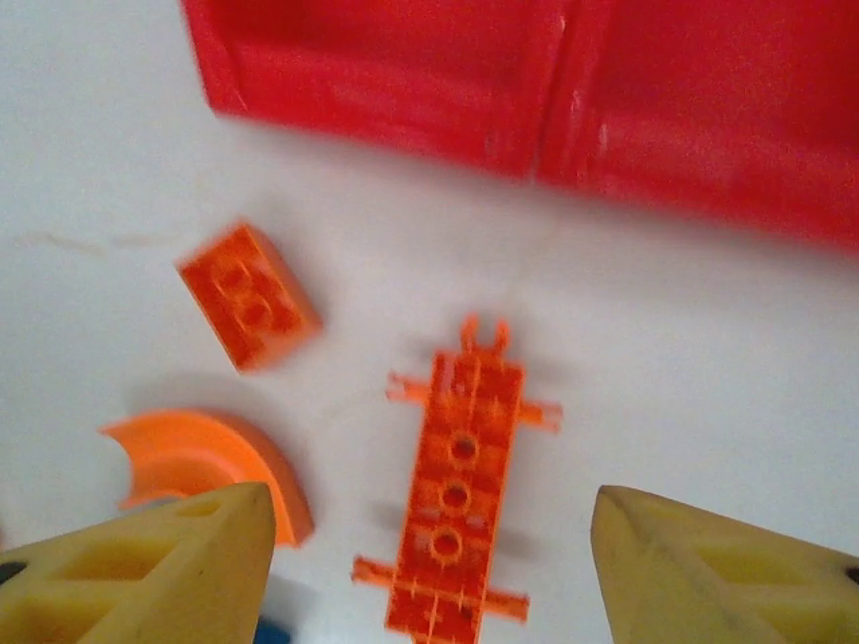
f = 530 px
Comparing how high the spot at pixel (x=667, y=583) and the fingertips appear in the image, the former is lower.
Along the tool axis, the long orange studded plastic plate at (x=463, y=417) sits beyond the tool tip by 0.076m.
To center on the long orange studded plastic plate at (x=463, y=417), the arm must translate right.
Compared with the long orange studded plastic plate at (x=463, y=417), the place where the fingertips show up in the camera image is lower.
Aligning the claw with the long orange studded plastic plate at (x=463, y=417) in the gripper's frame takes 0.010m to the right and 0.037m down.
